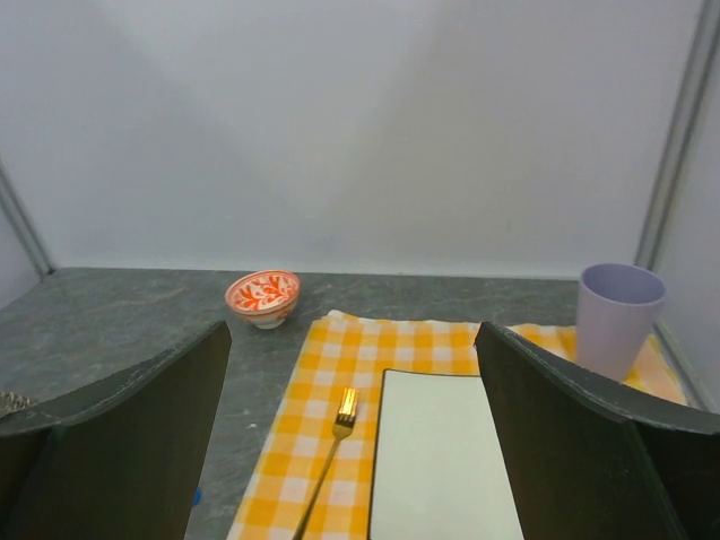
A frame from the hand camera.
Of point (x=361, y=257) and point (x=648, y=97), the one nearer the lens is point (x=648, y=97).
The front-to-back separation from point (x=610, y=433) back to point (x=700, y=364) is 48.6 cm.
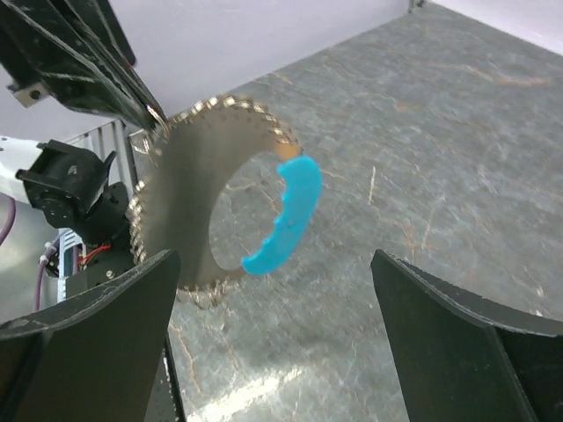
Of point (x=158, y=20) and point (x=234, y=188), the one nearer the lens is point (x=234, y=188).
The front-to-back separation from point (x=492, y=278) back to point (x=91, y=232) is 10.8 cm.
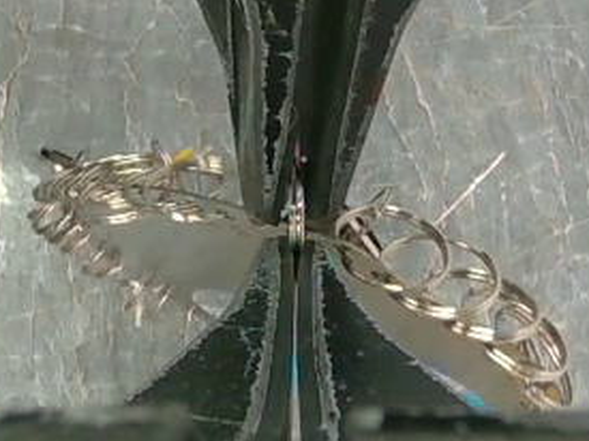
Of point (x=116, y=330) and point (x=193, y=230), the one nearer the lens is point (x=193, y=230).
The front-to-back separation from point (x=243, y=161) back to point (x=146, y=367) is 23.7 cm.
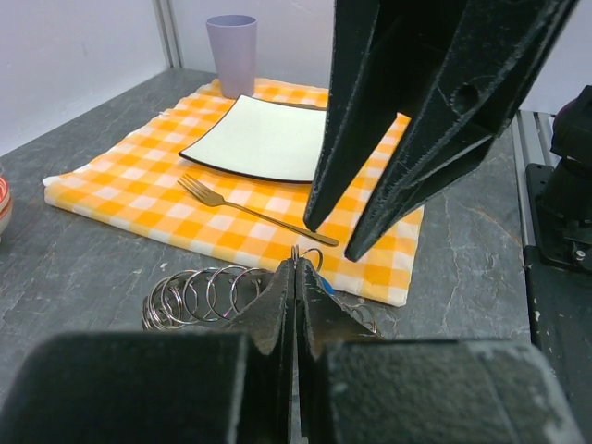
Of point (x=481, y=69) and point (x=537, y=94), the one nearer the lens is point (x=481, y=69).
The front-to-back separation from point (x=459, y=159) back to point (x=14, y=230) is 23.7 cm.
